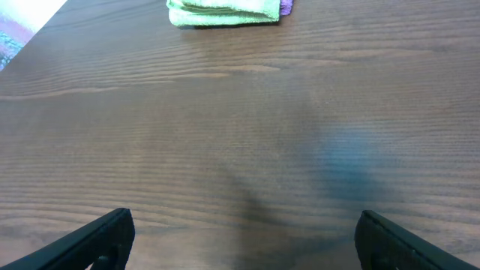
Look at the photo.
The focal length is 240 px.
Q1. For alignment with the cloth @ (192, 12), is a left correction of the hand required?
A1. Yes

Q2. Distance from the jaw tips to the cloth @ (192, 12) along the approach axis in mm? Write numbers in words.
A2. Three hundred twenty millimetres

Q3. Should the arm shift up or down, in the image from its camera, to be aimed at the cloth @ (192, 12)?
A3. Up

